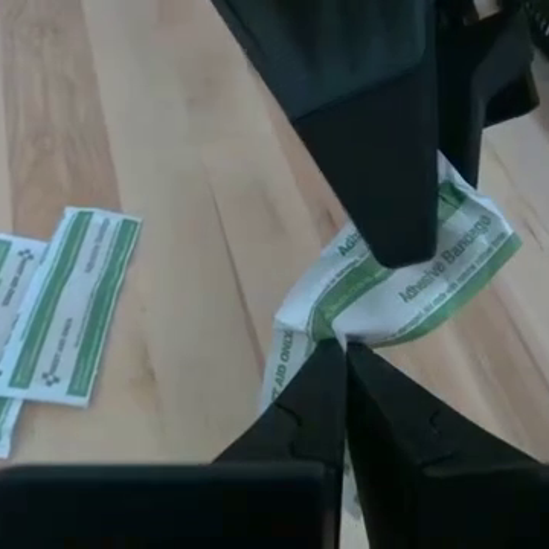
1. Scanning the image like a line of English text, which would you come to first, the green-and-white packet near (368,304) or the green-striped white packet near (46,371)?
The green-striped white packet.
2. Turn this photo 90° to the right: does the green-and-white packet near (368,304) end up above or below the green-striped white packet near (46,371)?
Below.
